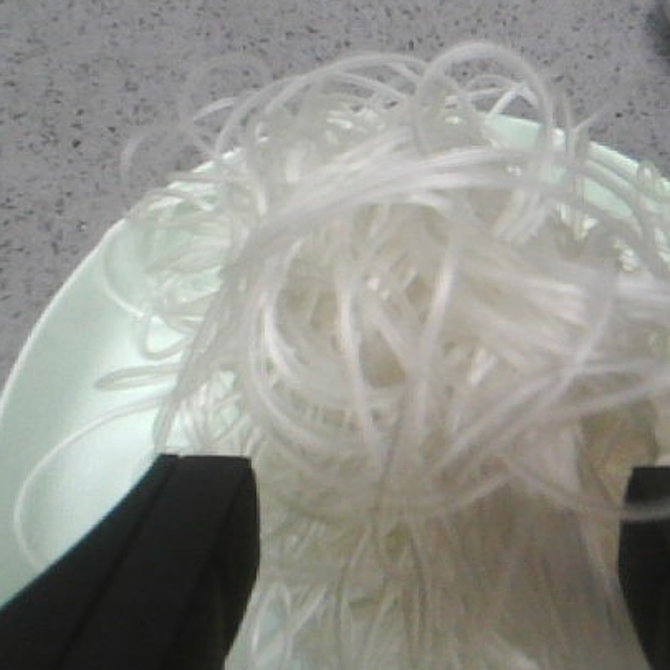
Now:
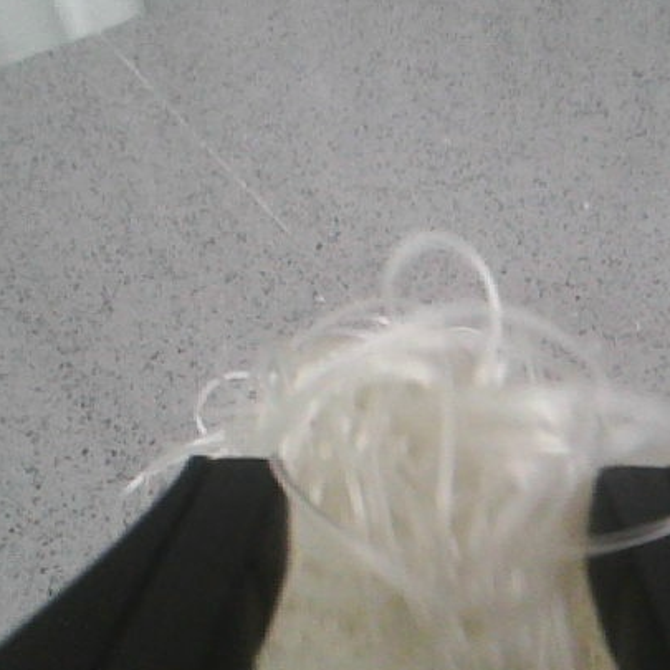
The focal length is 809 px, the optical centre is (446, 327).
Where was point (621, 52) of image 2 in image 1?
out of view
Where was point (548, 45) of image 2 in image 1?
out of view
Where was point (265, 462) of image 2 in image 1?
on the gripper
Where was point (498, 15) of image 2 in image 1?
out of view
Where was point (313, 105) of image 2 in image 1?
out of view
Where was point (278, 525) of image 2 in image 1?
on the gripper
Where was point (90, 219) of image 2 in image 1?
out of view
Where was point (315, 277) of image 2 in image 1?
out of view
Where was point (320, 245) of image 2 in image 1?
out of view
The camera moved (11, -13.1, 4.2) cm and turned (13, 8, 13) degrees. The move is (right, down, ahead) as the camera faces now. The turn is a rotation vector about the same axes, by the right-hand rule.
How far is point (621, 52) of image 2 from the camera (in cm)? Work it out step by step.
Match in image 1: out of view, so can't triangulate
Depth ≈ 42.9 cm
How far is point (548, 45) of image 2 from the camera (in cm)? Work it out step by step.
Match in image 1: out of view, so can't triangulate
Depth ≈ 43.4 cm
